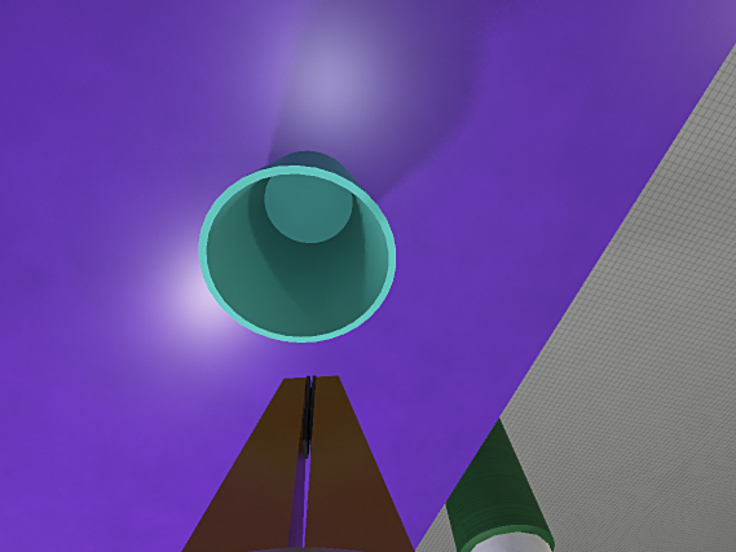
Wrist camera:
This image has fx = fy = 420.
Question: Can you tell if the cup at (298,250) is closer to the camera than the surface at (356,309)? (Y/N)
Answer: N

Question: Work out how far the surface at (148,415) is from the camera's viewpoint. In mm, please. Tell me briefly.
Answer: The depth of the surface at (148,415) is 307 mm.

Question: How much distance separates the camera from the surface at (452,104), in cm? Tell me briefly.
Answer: Looking through the camera, the surface at (452,104) is about 22.0 cm away.

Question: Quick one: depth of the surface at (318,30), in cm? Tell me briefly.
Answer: The z-distance from the camera to the surface at (318,30) is 20.0 cm.

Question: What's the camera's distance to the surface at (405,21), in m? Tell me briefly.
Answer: In camera coordinates, the surface at (405,21) has a depth of 0.201 m.

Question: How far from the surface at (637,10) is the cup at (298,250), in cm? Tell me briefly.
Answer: As the crow flies, the cup at (298,250) to the surface at (637,10) is 20.3 cm.

